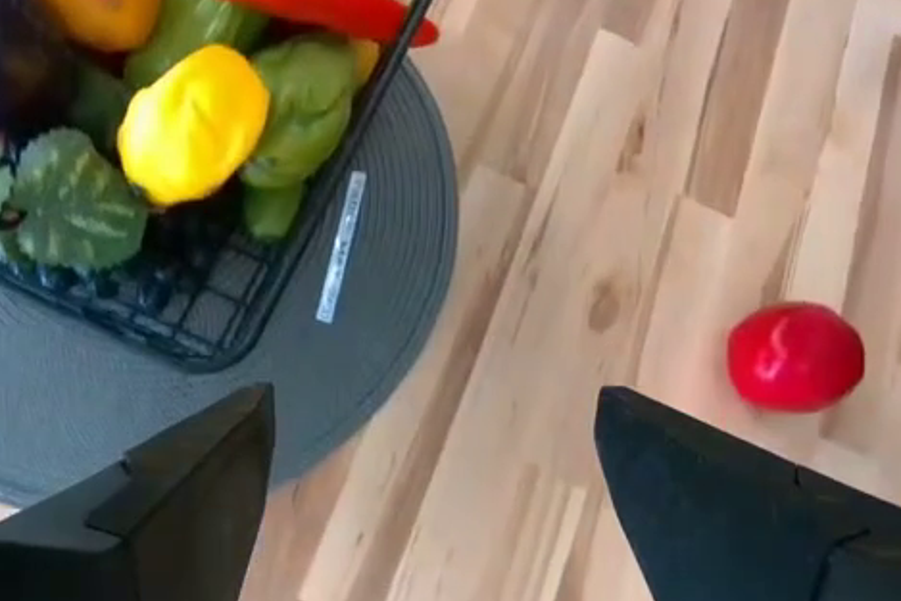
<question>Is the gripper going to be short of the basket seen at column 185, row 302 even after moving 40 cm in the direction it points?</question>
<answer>No</answer>
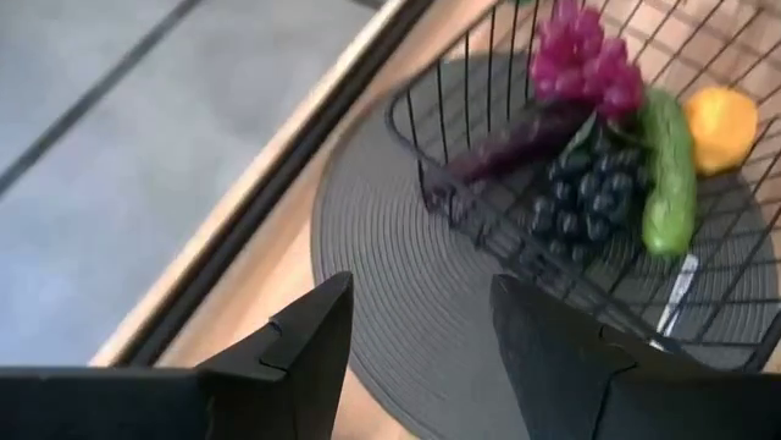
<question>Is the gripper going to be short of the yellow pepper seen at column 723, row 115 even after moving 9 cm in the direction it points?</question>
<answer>Yes</answer>
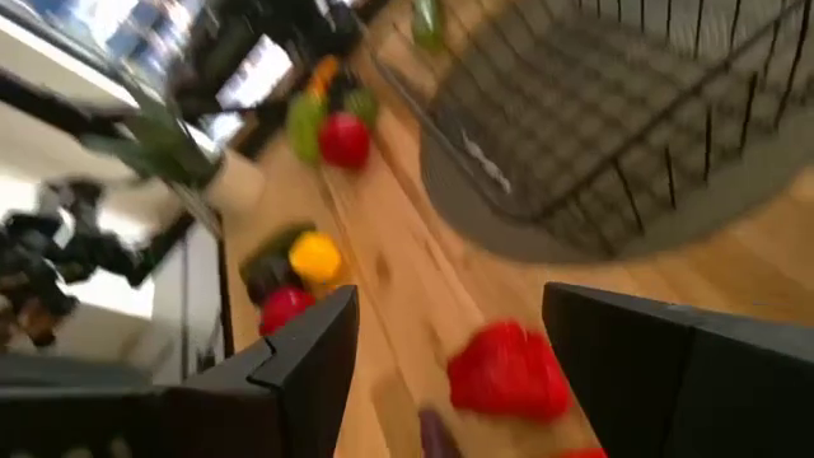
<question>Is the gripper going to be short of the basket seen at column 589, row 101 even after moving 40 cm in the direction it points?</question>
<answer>No</answer>
